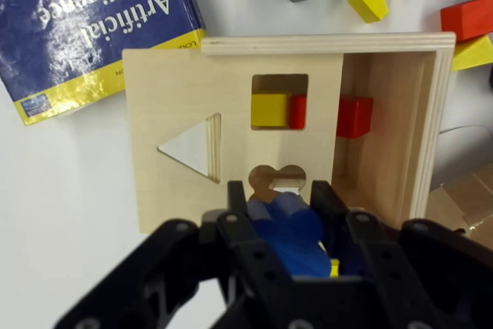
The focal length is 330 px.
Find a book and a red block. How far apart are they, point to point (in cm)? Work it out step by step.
Book: at (55, 40), depth ≈ 28.7 cm
Red block: at (355, 106), depth ≈ 26.4 cm
Offset in the image plane ≈ 25.5 cm
Depth offset = 28.7 - 26.4 = 2.3 cm
Distance = sqrt(offset in the image plane^2 + depth offset^2) = sqrt(25.5^2 + 2.3^2) = 25.6 cm
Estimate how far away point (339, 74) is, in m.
0.204
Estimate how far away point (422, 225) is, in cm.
11.8
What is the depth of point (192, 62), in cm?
20.1
